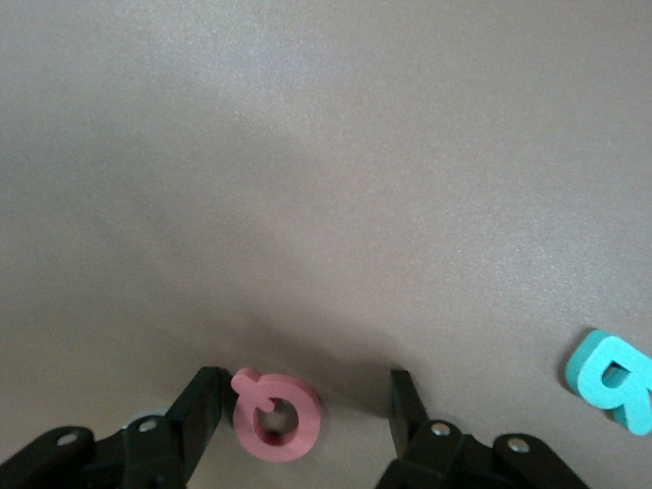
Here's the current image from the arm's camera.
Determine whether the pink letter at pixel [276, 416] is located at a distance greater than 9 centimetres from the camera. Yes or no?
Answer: yes
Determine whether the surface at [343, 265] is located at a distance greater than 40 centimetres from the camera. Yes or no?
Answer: no
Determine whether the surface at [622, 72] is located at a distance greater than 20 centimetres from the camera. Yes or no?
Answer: no
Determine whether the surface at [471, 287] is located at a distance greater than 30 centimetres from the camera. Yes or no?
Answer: no
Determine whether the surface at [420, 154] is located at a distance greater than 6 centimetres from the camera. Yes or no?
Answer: yes
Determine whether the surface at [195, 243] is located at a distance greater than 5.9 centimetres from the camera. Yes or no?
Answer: yes
